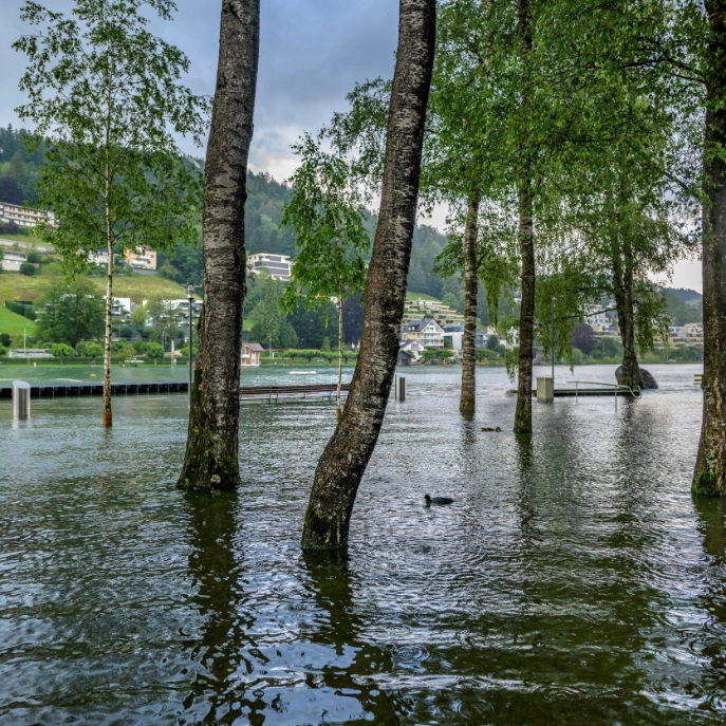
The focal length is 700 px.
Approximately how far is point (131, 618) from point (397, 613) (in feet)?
6.66

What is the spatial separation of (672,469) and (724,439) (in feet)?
9.74

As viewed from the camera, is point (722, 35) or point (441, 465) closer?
point (722, 35)

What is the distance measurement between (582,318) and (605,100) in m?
28.9

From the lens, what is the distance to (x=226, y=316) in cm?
1026

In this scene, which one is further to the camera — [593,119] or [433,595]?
[593,119]

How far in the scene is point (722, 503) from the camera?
31.2 ft

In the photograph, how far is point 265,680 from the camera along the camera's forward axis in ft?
14.2

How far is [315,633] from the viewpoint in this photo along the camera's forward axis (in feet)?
16.5

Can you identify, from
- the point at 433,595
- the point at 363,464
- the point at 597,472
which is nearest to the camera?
the point at 433,595

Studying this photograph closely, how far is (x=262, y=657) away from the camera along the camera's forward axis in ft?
15.2

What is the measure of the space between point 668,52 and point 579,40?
1287mm

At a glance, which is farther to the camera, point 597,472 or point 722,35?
point 597,472

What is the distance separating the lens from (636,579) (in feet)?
20.6

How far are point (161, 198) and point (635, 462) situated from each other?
51.9 feet

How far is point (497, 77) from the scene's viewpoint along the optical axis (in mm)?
11164

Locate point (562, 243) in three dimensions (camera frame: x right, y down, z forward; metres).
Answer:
(10.41, -6.22, 36.50)

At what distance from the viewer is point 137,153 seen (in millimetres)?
20969

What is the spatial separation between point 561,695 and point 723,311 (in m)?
7.22

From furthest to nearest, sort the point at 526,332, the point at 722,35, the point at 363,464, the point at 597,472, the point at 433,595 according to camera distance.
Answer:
the point at 526,332 > the point at 597,472 > the point at 722,35 > the point at 363,464 > the point at 433,595

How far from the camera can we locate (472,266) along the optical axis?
977 inches

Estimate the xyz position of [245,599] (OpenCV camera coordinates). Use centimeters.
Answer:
(-96, 194, 575)

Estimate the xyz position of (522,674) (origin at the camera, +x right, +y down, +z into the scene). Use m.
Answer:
(1.00, 1.95, 4.38)
